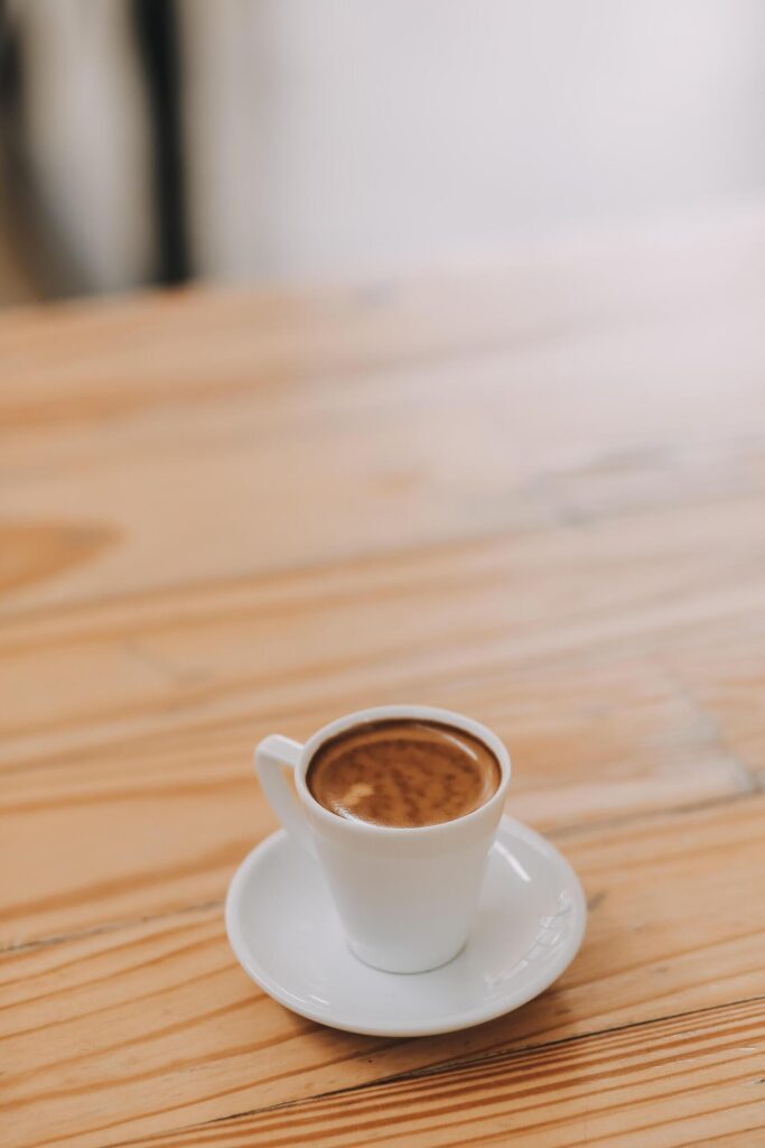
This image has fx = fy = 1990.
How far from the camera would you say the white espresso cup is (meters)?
0.595 meters
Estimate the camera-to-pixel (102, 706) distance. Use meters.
0.774 meters
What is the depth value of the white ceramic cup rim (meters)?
0.645 meters
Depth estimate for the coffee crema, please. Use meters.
0.624 meters
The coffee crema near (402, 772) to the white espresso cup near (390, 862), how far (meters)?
0.038 meters
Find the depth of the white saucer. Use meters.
0.602 meters
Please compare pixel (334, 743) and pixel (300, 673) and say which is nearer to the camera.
Pixel (334, 743)
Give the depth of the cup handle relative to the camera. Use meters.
0.646 meters
